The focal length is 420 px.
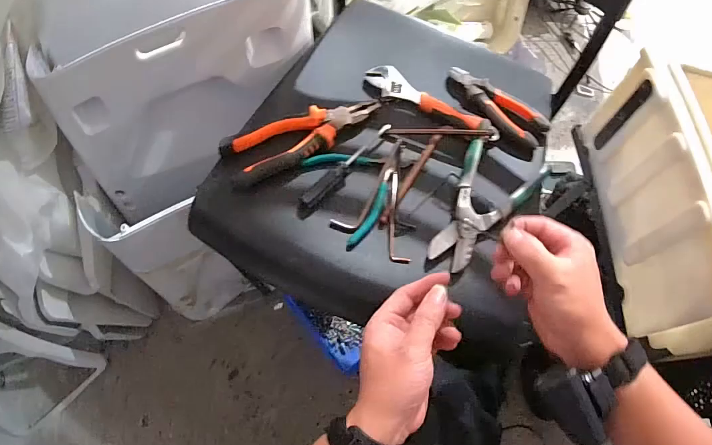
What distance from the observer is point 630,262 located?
44.8 cm

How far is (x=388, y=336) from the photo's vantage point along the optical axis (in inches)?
12.05

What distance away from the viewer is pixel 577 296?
0.264 metres

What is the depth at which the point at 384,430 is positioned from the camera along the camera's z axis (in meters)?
0.278

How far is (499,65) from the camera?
0.535 meters

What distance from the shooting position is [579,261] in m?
0.277

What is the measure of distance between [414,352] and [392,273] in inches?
6.02

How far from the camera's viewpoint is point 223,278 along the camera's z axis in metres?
0.785

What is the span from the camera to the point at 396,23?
1.819 feet

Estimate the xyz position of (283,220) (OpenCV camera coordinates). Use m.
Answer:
(-0.080, -0.001, 0.452)

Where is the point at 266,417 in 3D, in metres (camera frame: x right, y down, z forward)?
(-0.205, 0.413, 0.801)

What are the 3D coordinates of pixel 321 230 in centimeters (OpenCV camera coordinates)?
(-3.8, 0.9, 44.9)

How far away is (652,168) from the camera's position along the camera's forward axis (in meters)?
0.400
